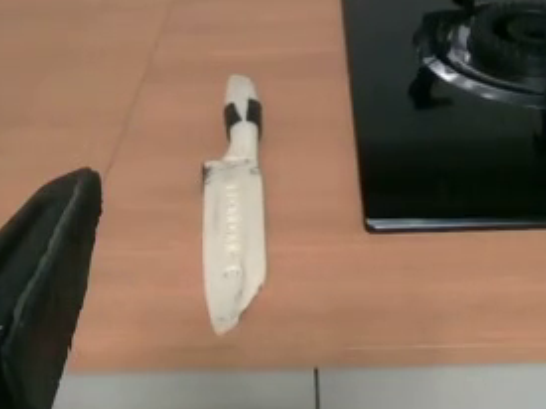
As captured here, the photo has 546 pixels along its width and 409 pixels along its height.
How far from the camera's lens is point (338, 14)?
66.2 centimetres

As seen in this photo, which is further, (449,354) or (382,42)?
(382,42)

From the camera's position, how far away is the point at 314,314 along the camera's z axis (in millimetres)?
396

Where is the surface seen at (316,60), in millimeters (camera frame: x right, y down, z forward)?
(41, -133, 597)

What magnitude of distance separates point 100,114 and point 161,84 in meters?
0.063

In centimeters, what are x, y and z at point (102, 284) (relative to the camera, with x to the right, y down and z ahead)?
(-10.9, 5.2, 42.1)

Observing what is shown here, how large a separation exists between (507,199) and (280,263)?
0.168m

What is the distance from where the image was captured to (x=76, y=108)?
56.4 cm

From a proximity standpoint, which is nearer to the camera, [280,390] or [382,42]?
[280,390]

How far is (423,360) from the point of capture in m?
0.379

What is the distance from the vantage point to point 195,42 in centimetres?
63.1

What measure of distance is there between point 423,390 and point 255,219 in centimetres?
15.4

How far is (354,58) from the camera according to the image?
0.591 metres

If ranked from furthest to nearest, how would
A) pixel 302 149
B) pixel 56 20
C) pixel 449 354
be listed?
pixel 56 20 → pixel 302 149 → pixel 449 354

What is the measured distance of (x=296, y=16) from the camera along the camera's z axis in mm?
657

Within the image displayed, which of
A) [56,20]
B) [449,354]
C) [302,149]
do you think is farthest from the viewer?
[56,20]

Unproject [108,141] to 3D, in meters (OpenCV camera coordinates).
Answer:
(-0.131, -0.050, 0.525)

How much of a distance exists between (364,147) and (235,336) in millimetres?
188

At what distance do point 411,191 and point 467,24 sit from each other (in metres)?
0.248

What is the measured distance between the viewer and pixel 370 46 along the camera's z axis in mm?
606

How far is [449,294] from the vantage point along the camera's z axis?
400 mm

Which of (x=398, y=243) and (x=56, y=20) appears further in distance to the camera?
(x=56, y=20)

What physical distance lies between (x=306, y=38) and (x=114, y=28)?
0.195m
